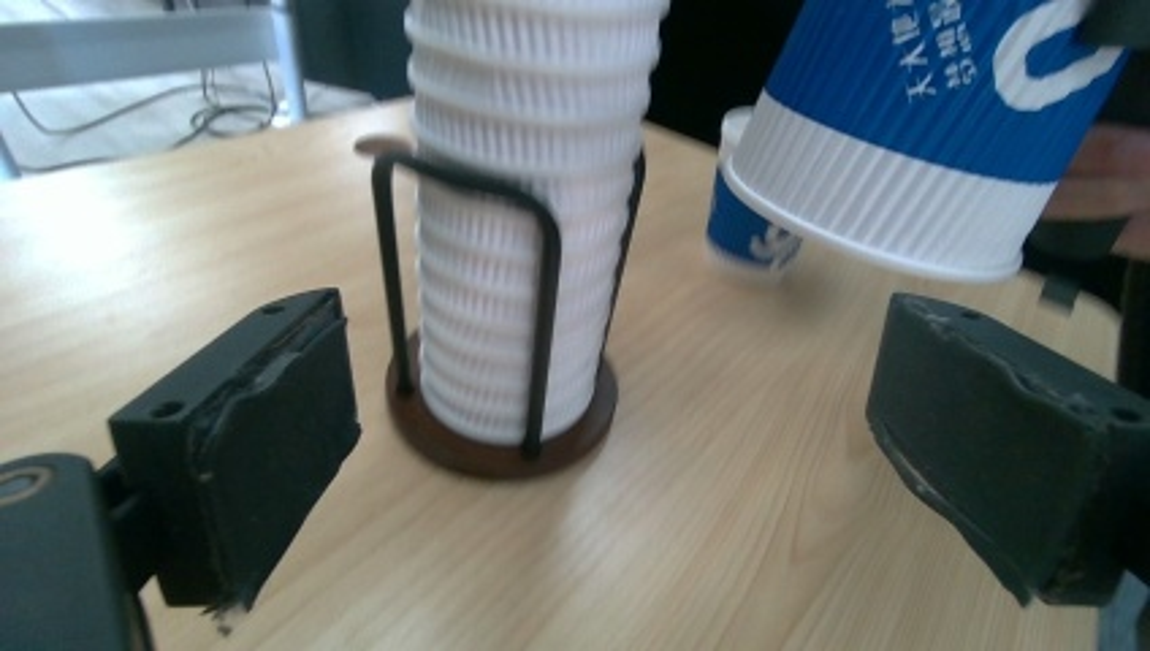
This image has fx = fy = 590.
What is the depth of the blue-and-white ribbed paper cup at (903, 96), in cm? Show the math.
Physical size ≈ 6.7 cm
Edge pixels: (790, 40), (1059, 175)
Size in the image = √((1059 − 790)² + (175 − 40)²) = 301 px
Depth = focal length × physical size ÷ size in the image = 590 × 6.7 ÷ 301 = 13.1 cm
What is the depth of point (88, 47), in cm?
142.8
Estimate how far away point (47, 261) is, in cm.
31.9
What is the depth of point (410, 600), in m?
0.20
